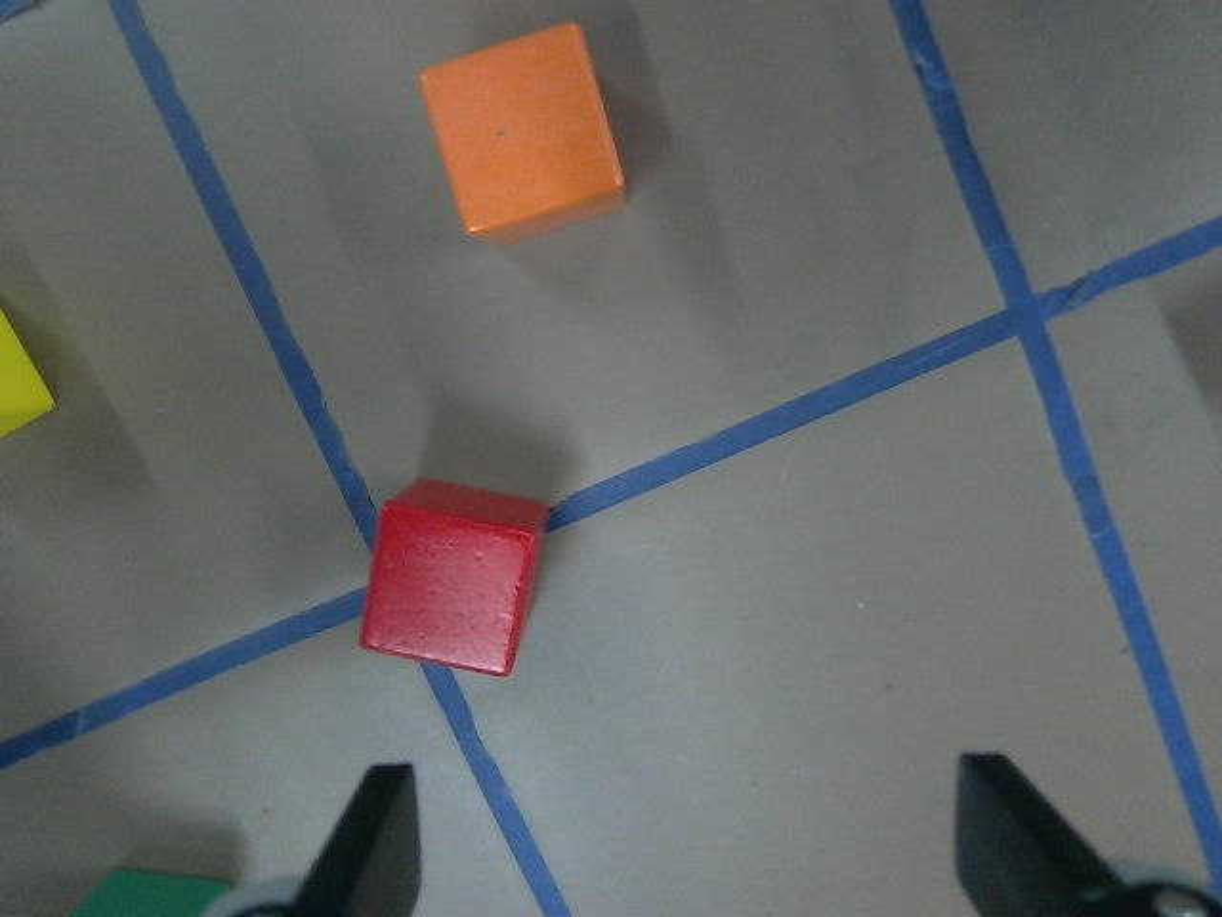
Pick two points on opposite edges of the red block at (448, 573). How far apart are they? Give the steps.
Actual span ≈ 5.0 cm
Edge pixels: (373, 559), (529, 590)
Apparent span = sqrt((529 - 373)^2 + (590 - 559)^2) = 159 px
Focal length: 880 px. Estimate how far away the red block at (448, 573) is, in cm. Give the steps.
Distance = focal length * actual span / apparent span = 880 * 5.0 / 159 = 27.7 cm
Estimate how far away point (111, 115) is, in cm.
30.5
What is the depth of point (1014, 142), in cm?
30.2
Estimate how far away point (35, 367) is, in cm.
31.1
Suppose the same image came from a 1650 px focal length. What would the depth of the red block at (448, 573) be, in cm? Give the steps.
Distance = focal length * actual span / apparent span = 1650 * 5.0 / 159 = 51.9 cm
